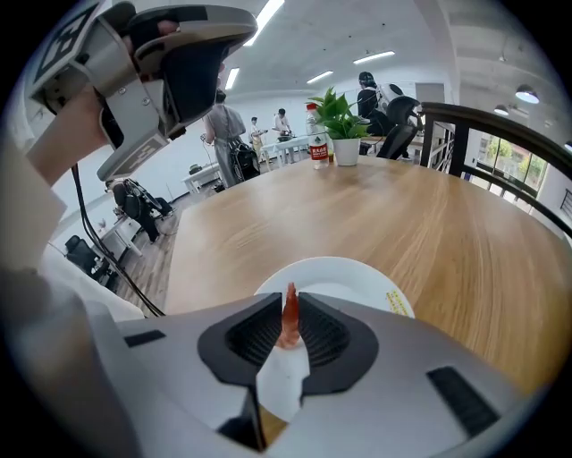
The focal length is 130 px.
The depth offset of the bottle at x=315, y=137 relative to the light wooden table at x=402, y=210 is 20 cm.
The potted plant at x=339, y=115 is at a depth of 37 cm.
The depth of the round white plate at x=353, y=280 is 13 cm.
The camera is separated from the point at x=380, y=193 by 27 cm.
